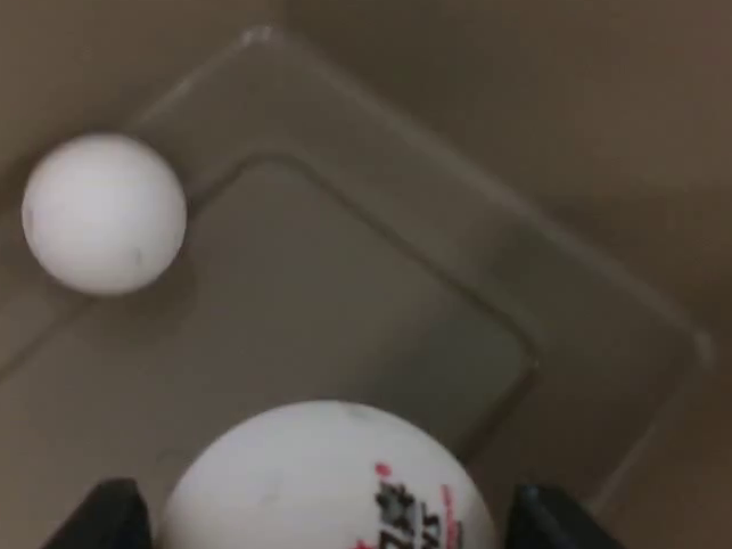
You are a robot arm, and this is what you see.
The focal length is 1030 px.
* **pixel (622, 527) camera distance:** 25 cm.
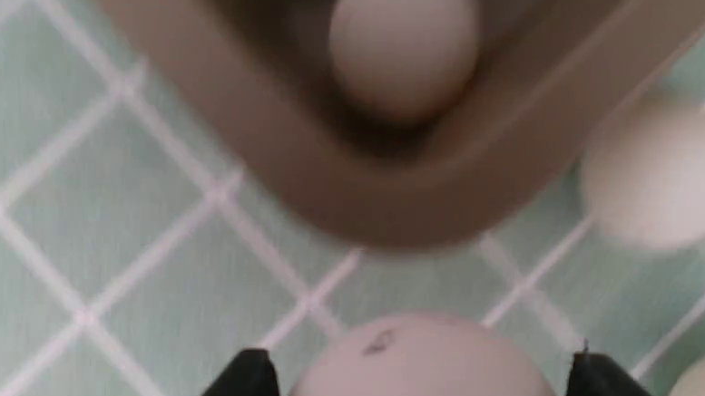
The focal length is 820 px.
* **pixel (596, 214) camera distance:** 22 cm.
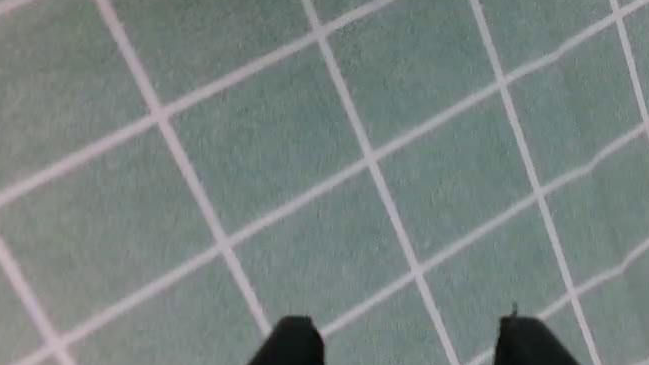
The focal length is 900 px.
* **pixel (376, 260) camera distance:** 28 cm.
